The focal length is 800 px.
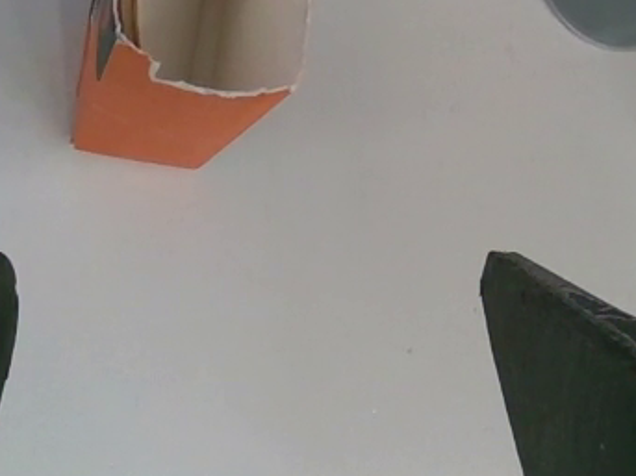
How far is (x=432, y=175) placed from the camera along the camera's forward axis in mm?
377

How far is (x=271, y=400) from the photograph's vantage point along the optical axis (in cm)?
34.4

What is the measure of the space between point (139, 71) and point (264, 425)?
0.584ft

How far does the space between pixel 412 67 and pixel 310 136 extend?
63 mm

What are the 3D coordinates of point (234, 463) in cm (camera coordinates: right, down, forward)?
(-3.5, 9.3, 33.6)

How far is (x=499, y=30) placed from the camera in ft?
1.303

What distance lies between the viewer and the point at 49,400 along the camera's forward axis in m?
0.317

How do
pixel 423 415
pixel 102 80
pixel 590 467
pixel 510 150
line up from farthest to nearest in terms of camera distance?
pixel 510 150, pixel 423 415, pixel 102 80, pixel 590 467

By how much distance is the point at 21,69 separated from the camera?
325 millimetres

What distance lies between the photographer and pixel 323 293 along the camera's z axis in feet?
1.166

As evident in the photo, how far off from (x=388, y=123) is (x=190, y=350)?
0.454 ft

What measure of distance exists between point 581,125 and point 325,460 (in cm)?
20.6

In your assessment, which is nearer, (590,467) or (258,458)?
(590,467)

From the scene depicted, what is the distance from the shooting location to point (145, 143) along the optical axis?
301 mm

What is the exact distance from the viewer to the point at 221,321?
341 millimetres

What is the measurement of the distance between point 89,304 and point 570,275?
0.225m

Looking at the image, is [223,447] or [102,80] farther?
[223,447]

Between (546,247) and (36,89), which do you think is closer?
(36,89)

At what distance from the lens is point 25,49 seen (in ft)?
1.071

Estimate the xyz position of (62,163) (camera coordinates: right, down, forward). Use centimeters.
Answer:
(-10.8, -3.1, 32.6)

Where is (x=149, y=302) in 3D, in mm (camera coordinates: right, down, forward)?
(-71, 27, 332)

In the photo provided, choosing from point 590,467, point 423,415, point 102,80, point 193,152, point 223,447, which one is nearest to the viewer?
point 590,467

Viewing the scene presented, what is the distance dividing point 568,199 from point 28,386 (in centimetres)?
26.3
